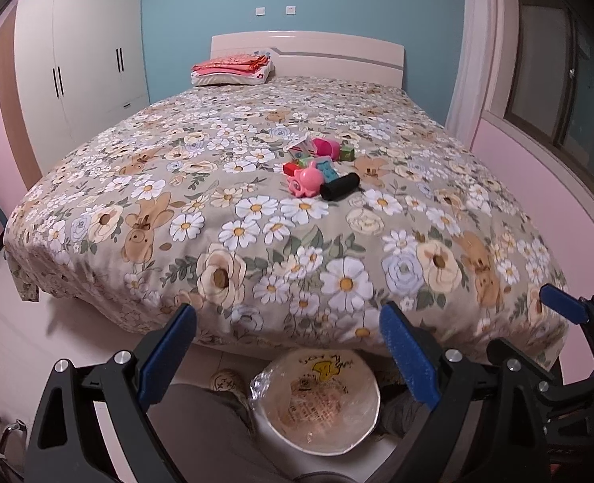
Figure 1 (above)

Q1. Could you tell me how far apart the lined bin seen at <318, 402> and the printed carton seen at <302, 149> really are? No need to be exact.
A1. 71 cm

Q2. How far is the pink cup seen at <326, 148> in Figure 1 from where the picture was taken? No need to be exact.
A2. 56 cm

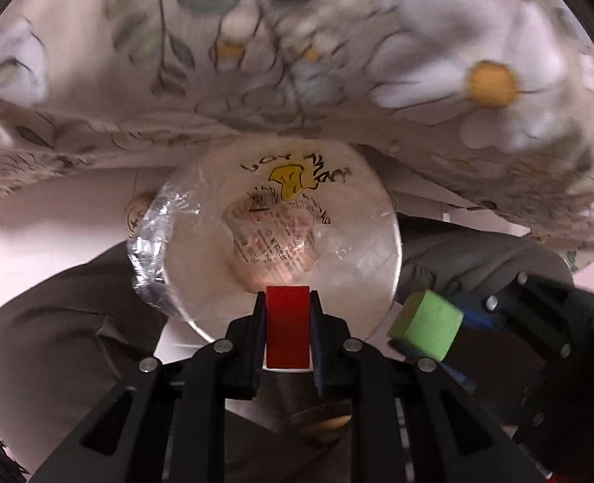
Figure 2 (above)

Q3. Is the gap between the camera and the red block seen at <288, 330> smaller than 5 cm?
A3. no

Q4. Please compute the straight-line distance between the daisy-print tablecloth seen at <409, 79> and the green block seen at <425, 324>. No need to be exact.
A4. 11 cm

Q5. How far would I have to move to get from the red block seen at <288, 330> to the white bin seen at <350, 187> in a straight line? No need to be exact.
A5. 21 cm

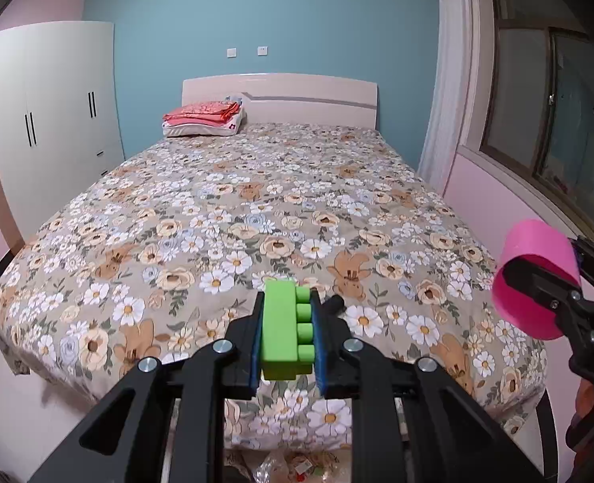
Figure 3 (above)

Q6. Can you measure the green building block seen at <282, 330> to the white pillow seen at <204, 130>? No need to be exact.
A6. 190 cm

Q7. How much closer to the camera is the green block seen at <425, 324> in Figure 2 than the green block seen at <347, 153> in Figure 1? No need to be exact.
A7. 47 cm

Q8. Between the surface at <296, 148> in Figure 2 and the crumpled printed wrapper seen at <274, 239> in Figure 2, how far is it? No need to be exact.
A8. 26 cm

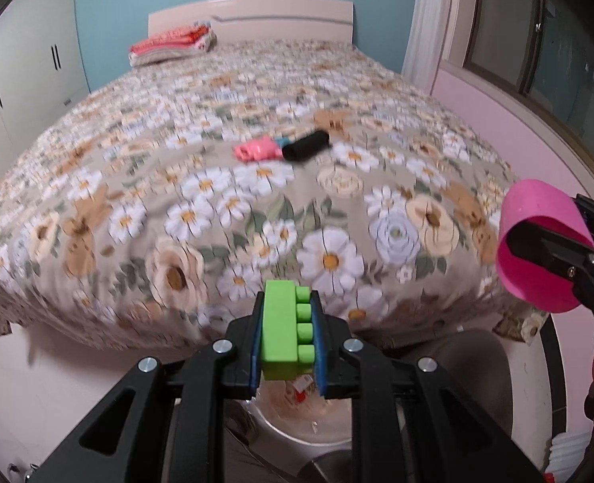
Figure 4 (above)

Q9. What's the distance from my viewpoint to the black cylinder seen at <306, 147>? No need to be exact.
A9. 35 cm

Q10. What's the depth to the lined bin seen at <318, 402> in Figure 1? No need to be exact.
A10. 62 cm

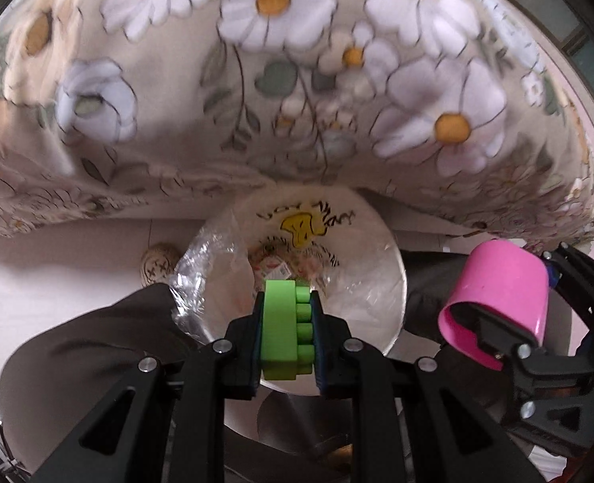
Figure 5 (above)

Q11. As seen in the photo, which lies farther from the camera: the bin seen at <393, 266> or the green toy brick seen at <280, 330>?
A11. the bin

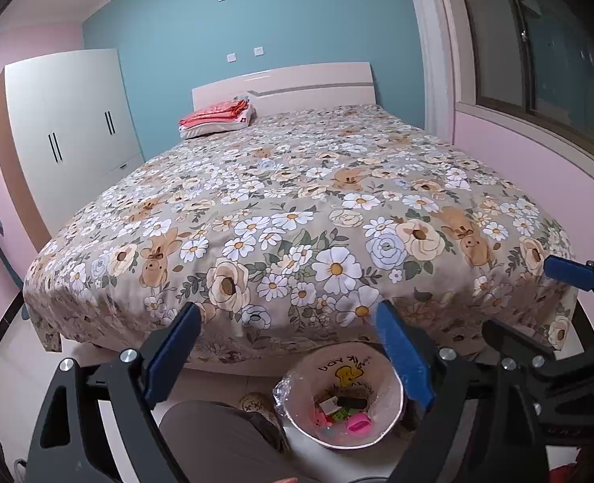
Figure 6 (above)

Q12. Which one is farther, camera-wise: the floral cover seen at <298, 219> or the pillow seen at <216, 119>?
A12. the pillow

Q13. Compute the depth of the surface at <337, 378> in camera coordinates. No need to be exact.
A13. 59 cm

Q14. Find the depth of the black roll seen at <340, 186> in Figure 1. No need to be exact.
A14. 43 cm

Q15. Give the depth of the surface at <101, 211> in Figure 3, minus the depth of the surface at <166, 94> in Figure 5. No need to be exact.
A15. 67 cm

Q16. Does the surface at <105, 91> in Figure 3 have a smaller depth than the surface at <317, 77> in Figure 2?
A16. no

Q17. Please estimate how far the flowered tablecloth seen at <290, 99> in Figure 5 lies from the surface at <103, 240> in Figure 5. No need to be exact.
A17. 60 cm

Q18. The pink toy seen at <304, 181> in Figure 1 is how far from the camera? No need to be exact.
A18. 45 cm

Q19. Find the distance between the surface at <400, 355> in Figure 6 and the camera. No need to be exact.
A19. 9 cm

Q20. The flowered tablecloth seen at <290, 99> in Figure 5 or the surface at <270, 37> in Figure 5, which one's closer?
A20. the surface at <270, 37> in Figure 5

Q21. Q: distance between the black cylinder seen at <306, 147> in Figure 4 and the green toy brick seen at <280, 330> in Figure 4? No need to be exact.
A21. 31 cm

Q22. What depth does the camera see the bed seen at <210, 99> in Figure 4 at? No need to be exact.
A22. 55 cm

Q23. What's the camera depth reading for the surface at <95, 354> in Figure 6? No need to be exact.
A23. 80 cm

